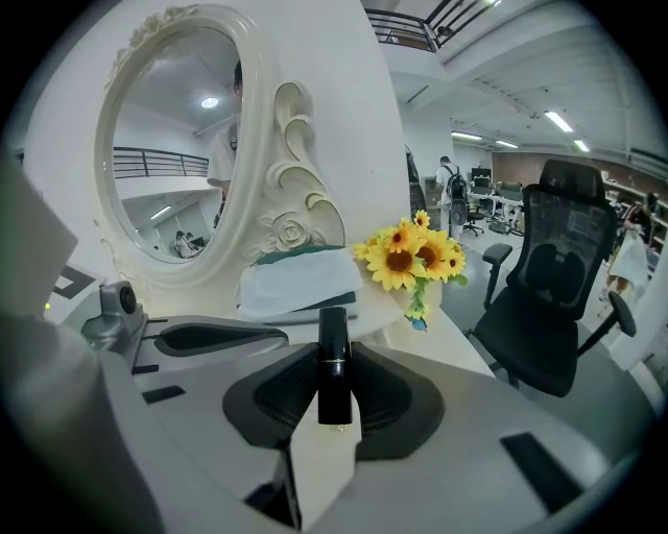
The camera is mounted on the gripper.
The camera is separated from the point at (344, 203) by 27.5 cm.
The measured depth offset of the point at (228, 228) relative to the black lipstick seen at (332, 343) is 11.9 cm.
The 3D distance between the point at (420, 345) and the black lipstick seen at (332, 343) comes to 19.9 cm.
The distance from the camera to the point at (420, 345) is 22.4 cm.
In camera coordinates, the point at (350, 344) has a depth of 10.4 cm.
